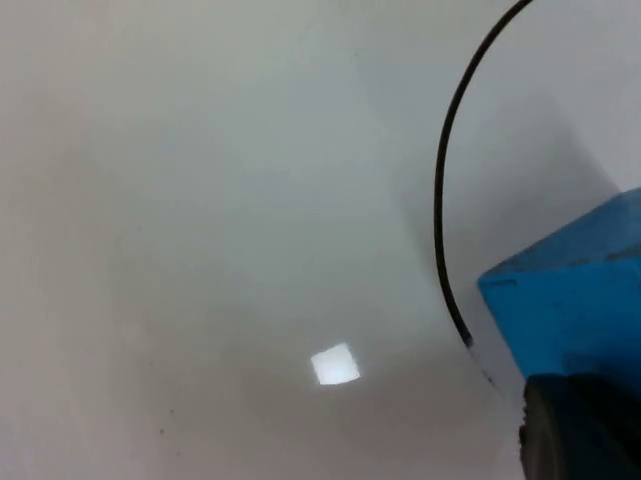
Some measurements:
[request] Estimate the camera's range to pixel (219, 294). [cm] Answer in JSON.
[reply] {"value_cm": 13.5}
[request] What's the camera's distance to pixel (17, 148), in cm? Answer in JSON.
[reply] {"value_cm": 12.9}
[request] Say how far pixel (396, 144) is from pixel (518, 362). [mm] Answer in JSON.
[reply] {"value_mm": 59}
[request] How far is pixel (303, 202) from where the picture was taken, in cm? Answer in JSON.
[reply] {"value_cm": 14.2}
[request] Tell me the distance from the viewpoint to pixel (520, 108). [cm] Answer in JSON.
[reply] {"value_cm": 16.0}
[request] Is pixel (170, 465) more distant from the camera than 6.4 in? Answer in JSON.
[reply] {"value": false}
